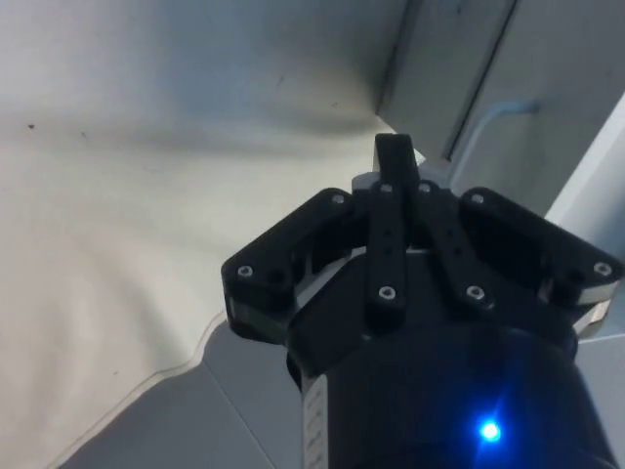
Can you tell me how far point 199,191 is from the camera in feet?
1.70

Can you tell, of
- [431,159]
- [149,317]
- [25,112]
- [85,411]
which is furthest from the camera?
[85,411]

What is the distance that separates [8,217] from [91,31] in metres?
0.15

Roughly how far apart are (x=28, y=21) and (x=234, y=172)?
22.1cm

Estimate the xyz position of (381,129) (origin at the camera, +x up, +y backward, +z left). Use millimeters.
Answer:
(121, -620, -70)

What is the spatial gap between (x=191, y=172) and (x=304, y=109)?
0.12 metres

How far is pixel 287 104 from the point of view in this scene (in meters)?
0.51

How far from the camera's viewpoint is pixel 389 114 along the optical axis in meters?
0.58

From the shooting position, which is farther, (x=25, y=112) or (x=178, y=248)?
(x=178, y=248)

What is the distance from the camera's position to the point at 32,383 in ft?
1.85

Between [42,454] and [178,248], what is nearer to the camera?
[178,248]

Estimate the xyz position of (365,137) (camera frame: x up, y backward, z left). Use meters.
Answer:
(0.112, -0.613, -0.053)

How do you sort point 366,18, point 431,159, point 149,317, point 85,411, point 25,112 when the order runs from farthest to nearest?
point 85,411, point 149,317, point 431,159, point 366,18, point 25,112

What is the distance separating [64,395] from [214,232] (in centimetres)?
23.2

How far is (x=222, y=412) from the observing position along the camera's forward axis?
1.25 metres

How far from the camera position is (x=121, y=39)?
0.38 meters

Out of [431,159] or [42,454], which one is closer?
[431,159]

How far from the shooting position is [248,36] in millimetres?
435

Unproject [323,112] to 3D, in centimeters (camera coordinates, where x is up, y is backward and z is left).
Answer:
(12.2, -54.6, -0.9)

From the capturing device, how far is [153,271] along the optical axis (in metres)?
0.56

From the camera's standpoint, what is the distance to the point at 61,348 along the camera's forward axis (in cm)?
55.3

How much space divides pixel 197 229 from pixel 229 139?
10.0 centimetres

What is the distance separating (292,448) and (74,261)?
827mm
